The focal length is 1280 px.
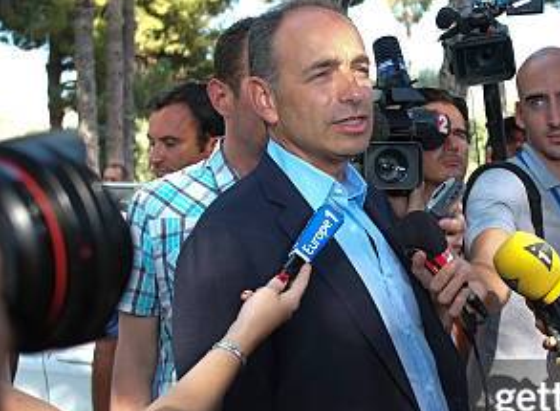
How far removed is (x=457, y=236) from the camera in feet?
10.8

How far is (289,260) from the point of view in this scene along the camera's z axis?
2.47 metres

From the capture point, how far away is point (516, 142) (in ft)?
18.2

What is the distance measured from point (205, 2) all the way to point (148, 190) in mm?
23744

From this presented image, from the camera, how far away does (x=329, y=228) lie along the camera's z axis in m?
2.56

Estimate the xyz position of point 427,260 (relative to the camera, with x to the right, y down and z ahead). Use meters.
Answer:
(0.32, 0.12, 2.78)

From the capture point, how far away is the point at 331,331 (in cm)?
257

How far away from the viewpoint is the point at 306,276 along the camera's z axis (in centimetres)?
242

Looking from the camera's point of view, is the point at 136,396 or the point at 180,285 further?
the point at 136,396

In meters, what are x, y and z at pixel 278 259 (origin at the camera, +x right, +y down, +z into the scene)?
(0.00, 0.11, 2.62)

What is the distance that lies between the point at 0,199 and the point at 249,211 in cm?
166

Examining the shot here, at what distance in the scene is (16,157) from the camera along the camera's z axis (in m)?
1.13

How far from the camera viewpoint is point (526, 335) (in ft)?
12.5

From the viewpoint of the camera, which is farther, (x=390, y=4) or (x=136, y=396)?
(x=390, y=4)

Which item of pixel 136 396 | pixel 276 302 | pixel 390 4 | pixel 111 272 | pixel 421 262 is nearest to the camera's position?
pixel 111 272

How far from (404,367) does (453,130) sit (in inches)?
87.1

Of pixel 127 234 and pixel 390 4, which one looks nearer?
pixel 127 234

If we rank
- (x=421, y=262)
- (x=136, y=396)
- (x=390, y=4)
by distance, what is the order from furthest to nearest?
(x=390, y=4) → (x=136, y=396) → (x=421, y=262)

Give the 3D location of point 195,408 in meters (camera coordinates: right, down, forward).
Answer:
(-0.14, 0.35, 2.18)

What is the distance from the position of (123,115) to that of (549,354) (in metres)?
16.2

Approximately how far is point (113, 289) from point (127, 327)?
242 cm

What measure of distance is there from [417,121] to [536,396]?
87 cm

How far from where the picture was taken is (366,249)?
108 inches
